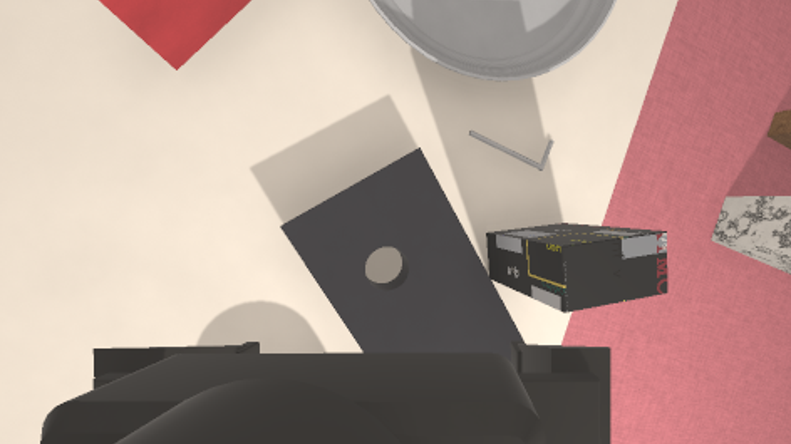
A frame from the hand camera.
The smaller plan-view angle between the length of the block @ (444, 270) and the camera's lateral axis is 60°.
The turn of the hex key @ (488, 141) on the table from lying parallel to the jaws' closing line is 23°.
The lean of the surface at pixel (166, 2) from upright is 0°.
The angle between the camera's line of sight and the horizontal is 80°.
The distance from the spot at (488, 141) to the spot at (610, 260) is 0.150 m.
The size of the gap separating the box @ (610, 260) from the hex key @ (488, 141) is 0.050 m.
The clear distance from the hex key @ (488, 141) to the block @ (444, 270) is 0.051 m.
